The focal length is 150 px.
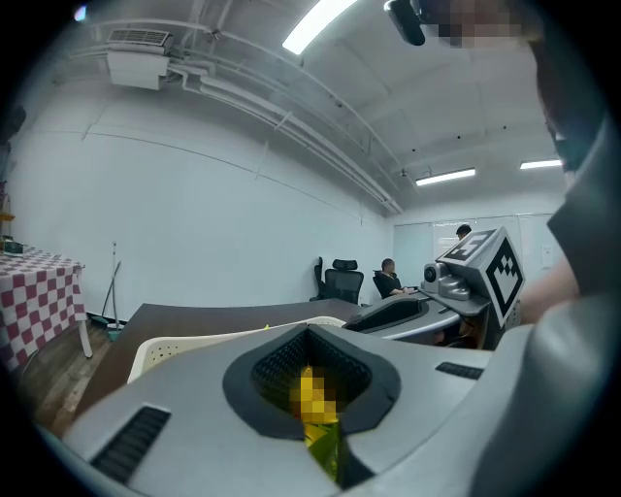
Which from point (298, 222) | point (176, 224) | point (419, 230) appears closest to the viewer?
point (176, 224)

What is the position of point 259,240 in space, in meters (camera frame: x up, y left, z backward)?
(0.098, 0.625, -1.735)

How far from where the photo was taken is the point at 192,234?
128.0cm

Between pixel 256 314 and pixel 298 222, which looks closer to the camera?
pixel 256 314

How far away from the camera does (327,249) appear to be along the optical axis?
2421 millimetres

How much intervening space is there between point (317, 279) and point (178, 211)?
191.6 cm

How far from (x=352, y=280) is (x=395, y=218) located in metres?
2.818

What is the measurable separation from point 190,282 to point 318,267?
1.624 metres

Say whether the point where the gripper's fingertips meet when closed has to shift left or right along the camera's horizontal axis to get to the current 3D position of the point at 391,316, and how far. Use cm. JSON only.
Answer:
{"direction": "right", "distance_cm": 8.4}

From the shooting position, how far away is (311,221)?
223.1 cm

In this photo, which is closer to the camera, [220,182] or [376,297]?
[220,182]

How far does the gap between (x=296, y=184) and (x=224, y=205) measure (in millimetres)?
1053

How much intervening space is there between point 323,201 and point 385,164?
2.038 m

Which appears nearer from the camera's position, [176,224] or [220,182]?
[176,224]

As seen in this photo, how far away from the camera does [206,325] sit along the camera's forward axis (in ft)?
1.295

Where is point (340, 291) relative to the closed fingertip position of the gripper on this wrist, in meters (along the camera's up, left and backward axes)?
(-0.484, -0.354, -1.641)

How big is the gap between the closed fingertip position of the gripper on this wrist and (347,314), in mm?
715

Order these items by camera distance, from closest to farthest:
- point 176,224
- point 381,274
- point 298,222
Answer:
point 176,224, point 298,222, point 381,274

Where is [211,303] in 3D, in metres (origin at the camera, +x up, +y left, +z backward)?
(-0.612, 1.104, -1.390)

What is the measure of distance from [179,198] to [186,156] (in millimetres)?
495

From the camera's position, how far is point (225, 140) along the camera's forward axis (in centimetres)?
142.0

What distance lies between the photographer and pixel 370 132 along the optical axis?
2.255 m

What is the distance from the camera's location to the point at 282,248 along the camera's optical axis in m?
1.925

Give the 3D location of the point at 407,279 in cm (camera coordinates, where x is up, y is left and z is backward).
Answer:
(-75.7, -235.8, -318.3)

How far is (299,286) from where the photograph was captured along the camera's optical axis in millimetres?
2080

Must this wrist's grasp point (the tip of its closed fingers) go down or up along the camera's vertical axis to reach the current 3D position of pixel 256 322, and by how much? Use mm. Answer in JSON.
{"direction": "down", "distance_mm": 231}

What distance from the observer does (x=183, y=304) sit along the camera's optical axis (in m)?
1.212
